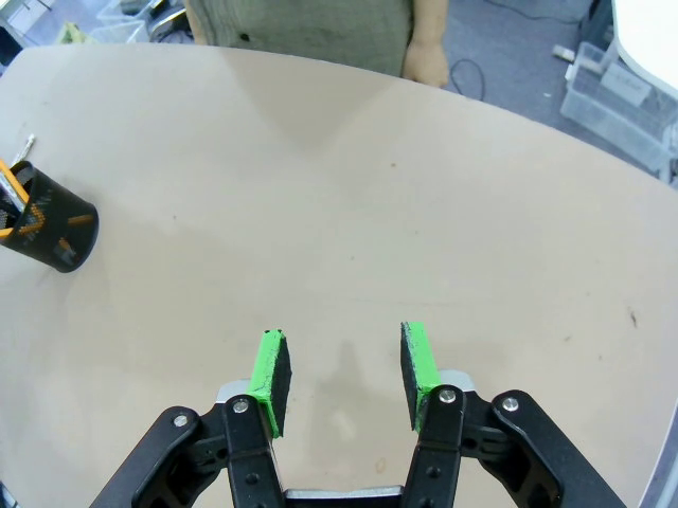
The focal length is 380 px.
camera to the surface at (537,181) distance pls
Approximately 28.5 centimeters.
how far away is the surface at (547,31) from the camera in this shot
Approximately 133.1 centimeters.
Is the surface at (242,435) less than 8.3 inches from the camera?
Yep.
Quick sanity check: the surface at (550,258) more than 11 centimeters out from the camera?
Yep.
